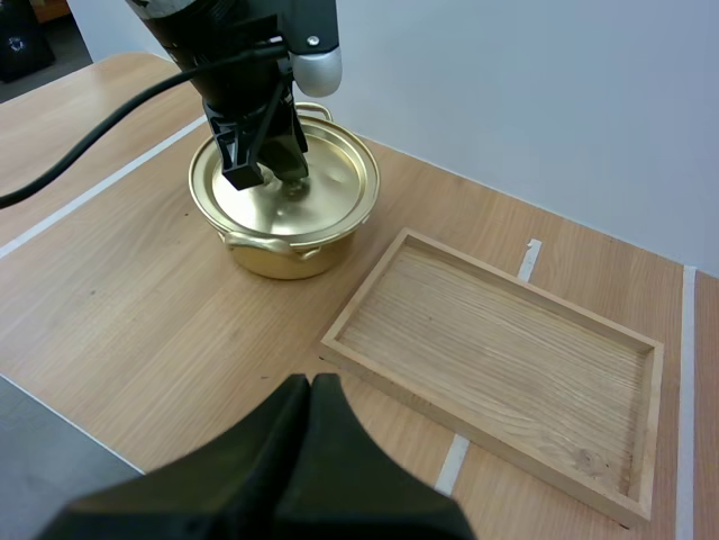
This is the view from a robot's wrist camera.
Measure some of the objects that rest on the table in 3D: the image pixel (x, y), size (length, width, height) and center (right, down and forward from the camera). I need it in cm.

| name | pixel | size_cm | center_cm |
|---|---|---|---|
| wooden tray | [567, 395] | [25.9, 16.3, 2.4] | [11.8, 7.2, 37.2] |

